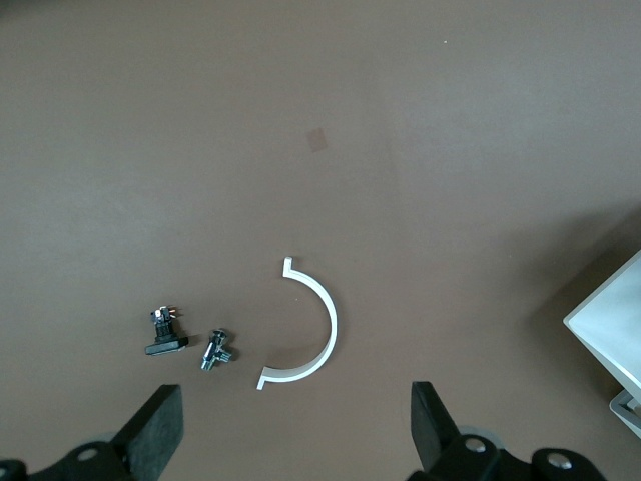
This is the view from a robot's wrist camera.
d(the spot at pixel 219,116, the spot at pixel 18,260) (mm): 364
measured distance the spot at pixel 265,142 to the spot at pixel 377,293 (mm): 262
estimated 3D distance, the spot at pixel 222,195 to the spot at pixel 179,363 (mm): 256
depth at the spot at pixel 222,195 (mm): 546
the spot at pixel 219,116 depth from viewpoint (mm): 534
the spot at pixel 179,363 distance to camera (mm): 572
